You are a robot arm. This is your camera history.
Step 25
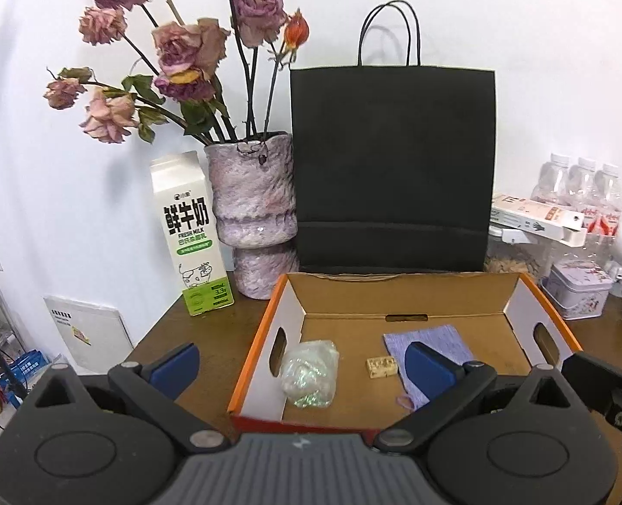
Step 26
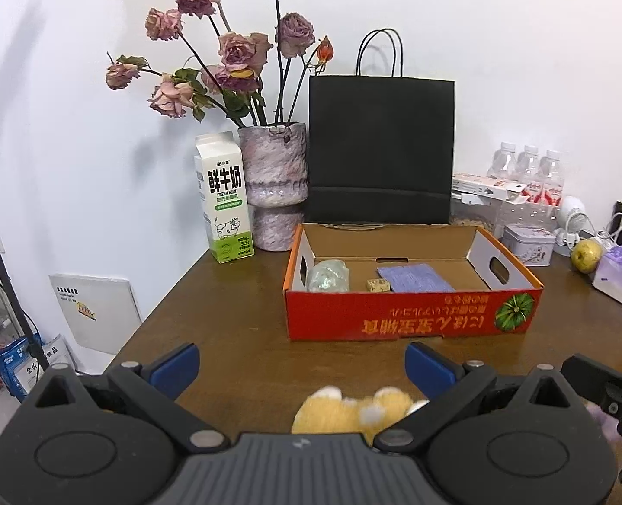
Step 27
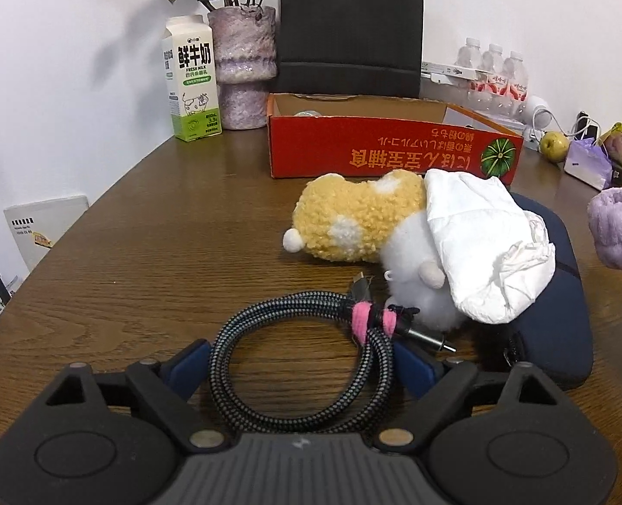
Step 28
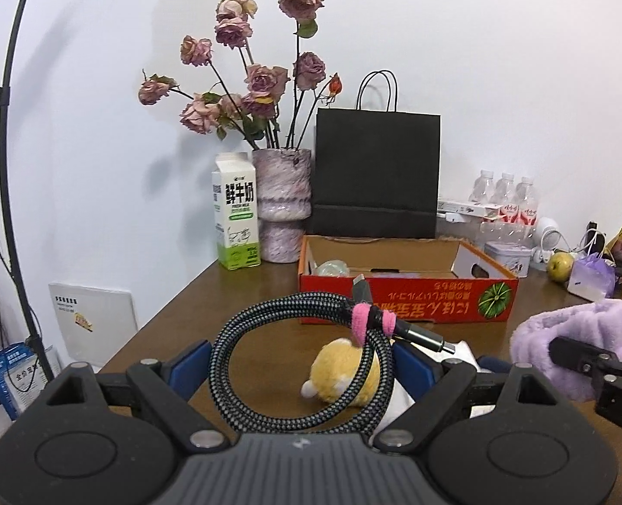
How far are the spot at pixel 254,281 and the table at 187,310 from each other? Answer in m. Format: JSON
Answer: {"estimate_m": 0.15}
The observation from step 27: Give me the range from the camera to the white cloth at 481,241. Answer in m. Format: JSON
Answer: {"estimate_m": 0.15}
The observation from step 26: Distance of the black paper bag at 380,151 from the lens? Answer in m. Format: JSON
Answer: {"estimate_m": 0.53}
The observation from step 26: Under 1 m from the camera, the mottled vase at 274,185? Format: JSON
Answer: {"estimate": true}
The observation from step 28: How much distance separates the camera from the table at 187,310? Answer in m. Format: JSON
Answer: {"estimate_m": 0.46}
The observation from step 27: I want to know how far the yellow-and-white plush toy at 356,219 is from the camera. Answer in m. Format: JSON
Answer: {"estimate_m": 0.19}
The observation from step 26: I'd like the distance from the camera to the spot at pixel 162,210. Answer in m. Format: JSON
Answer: {"estimate_m": 0.75}
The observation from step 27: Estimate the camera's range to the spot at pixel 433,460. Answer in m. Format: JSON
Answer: {"estimate_m": 0.05}
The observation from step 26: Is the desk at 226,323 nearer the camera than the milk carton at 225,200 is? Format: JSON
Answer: {"estimate": true}
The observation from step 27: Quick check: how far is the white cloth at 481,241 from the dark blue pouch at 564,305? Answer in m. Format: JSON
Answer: {"estimate_m": 0.06}
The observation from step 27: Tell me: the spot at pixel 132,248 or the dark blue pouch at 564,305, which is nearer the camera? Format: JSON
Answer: {"estimate": "dark blue pouch at 564,305"}
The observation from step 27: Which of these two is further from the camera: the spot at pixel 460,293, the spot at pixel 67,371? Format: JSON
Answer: {"estimate": "spot at pixel 460,293"}
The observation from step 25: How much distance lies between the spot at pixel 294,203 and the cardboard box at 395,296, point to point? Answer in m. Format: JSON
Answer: {"estimate_m": 0.19}
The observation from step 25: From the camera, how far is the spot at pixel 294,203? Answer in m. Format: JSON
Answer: {"estimate_m": 0.44}
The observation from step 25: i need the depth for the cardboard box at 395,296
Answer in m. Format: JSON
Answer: {"estimate_m": 0.41}
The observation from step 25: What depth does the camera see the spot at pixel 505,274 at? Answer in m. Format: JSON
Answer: {"estimate_m": 0.38}
